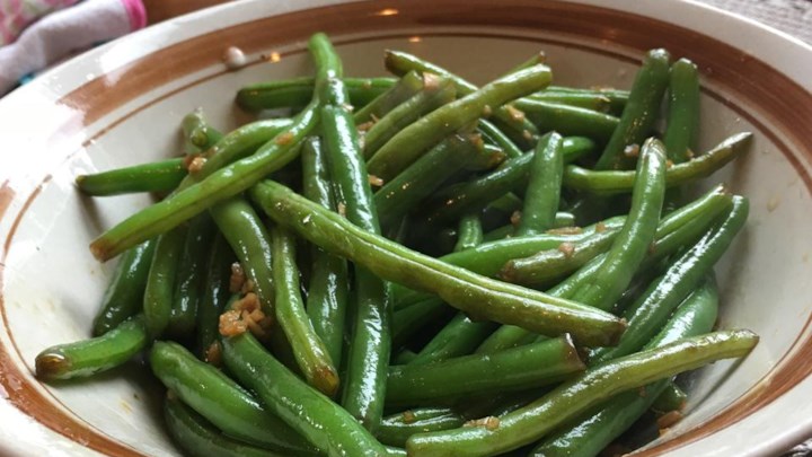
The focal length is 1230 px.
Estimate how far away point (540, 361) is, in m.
0.265
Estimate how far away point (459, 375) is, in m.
0.274
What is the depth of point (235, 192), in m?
0.317
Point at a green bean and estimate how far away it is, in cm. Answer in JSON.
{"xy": [434, 272], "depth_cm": 27.9}
